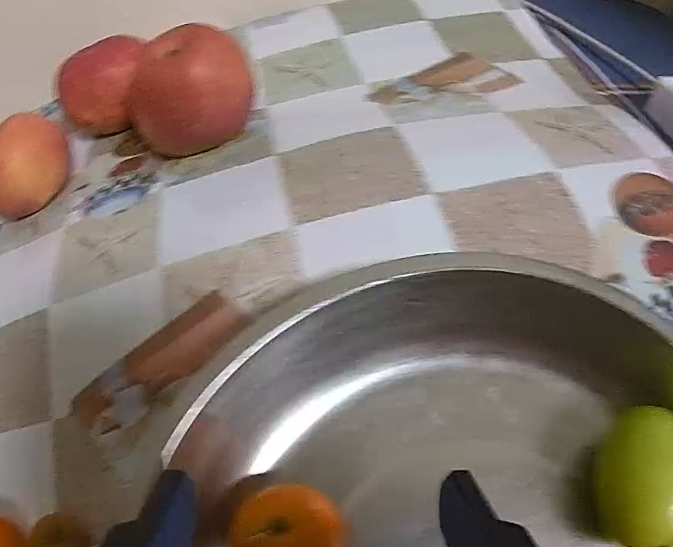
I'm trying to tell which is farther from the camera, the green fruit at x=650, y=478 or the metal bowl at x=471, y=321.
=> The metal bowl
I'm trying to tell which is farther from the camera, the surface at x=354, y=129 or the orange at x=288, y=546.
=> The surface at x=354, y=129
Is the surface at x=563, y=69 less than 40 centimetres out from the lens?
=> Yes
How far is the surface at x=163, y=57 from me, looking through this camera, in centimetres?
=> 23.4 centimetres
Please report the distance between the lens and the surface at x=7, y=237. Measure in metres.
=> 0.263 metres
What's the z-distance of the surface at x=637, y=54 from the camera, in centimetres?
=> 30.0 centimetres
